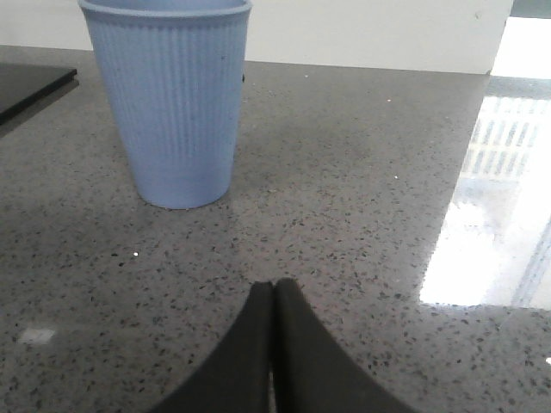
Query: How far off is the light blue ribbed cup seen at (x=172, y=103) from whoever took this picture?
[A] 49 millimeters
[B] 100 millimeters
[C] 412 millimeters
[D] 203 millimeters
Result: [D] 203 millimeters
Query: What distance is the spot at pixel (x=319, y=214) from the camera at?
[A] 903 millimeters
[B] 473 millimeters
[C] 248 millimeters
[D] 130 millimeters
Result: [C] 248 millimeters
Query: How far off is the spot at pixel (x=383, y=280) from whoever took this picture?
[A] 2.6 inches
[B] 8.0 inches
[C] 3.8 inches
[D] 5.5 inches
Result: [B] 8.0 inches
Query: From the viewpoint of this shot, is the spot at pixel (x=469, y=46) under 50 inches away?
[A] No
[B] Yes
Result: [B] Yes
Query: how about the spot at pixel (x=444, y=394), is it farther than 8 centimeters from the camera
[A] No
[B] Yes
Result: [B] Yes
